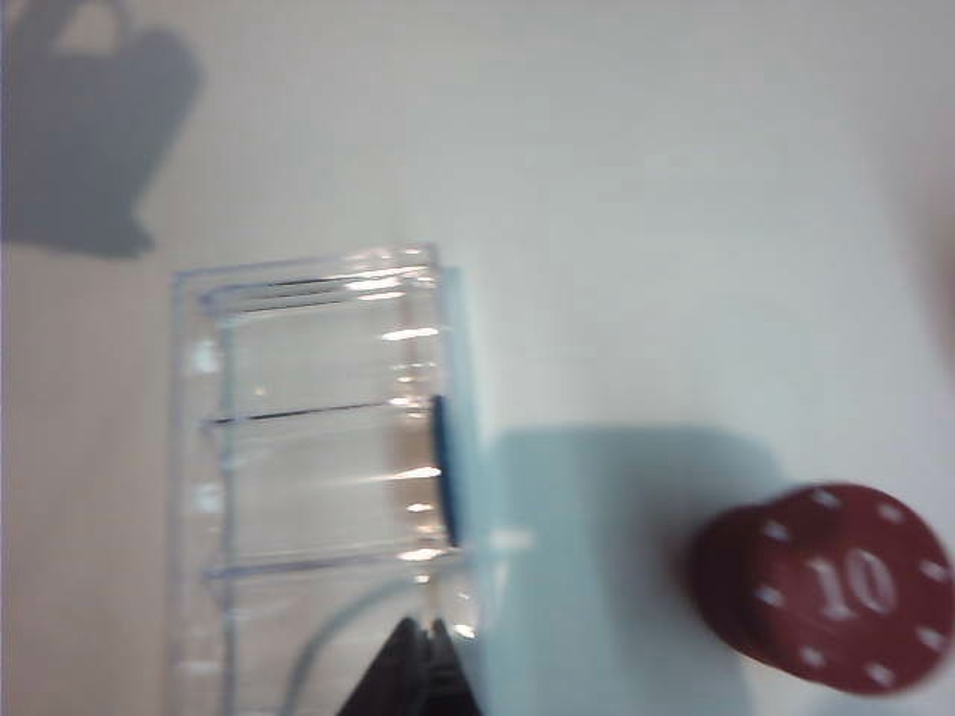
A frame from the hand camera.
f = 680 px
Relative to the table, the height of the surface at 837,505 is 2.1 inches.
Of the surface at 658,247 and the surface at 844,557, the surface at 658,247 is lower.
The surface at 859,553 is 2.1 inches above the table.
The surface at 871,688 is 2.1 inches above the table.
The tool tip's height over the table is 3.7 inches.
